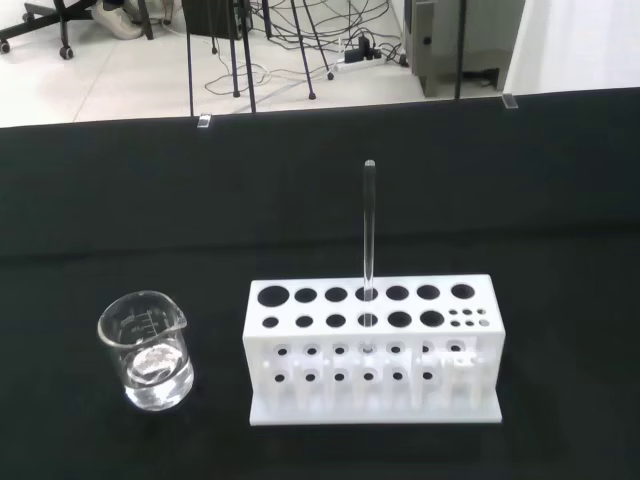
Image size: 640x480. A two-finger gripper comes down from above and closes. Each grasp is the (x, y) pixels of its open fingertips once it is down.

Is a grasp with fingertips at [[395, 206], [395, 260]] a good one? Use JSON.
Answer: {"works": false, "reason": "misses"}

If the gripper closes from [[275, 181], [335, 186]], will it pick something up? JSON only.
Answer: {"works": false, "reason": "misses"}

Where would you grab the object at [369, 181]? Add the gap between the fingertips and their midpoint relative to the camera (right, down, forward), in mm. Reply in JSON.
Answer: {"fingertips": [[354, 190], [384, 189]], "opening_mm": 24, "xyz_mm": [36, -40, 476]}

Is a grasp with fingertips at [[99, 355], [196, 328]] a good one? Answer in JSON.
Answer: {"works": true}

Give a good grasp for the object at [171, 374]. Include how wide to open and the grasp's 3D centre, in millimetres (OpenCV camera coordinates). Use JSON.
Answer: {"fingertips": [[95, 356], [192, 318]], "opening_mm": 90, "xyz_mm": [-164, 89, 567]}

